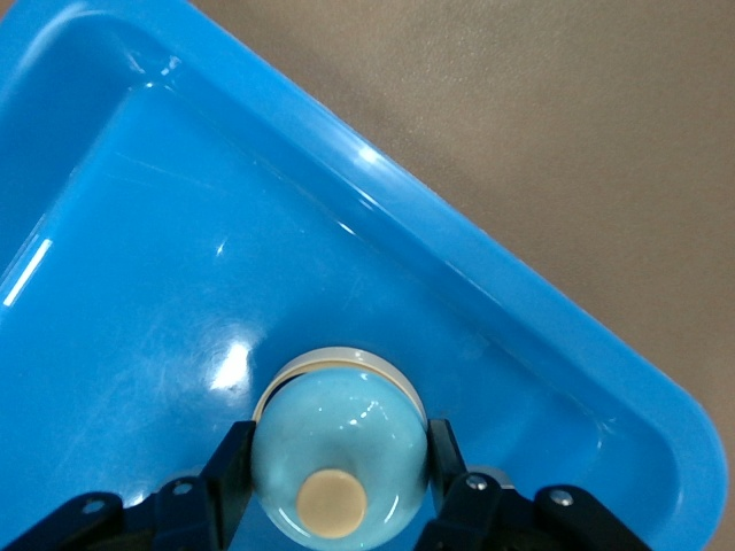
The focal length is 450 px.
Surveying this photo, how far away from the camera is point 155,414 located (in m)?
0.172

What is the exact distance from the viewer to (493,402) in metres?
0.166

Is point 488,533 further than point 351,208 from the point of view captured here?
No

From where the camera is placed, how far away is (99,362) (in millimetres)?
171

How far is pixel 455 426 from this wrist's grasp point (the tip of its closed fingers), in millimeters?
44

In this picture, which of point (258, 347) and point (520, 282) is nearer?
point (520, 282)

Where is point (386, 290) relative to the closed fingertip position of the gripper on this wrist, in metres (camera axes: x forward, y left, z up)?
(0.000, -0.017, 0.055)

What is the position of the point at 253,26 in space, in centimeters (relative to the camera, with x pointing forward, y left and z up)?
(16.0, 4.2, 9.1)

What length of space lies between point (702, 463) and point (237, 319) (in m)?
0.161

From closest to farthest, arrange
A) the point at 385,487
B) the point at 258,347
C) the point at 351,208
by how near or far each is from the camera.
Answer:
the point at 385,487 < the point at 351,208 < the point at 258,347

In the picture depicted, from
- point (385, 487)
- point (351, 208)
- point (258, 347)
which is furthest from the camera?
point (258, 347)

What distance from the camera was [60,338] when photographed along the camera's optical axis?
0.170 meters

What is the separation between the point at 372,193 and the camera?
0.133 metres

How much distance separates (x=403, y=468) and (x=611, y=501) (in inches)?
3.15

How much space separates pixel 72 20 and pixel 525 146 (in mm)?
150

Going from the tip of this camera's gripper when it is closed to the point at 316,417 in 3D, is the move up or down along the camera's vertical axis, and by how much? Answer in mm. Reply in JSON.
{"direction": "up", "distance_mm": 19}

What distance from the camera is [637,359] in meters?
0.134

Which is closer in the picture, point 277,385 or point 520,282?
point 520,282

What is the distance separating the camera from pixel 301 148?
0.133 meters

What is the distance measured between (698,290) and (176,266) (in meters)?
0.194

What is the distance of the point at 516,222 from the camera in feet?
0.533

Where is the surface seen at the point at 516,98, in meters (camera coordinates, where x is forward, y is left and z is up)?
(0.158, -0.052, 0.064)

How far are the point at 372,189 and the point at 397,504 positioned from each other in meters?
0.093

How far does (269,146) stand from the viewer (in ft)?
0.483

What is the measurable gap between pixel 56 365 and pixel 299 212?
112 mm

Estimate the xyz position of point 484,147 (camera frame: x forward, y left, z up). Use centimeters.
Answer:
(16.1, -4.1, 4.7)

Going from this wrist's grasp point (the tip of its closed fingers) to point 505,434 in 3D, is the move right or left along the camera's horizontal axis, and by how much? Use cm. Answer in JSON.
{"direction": "right", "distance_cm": 6.2}
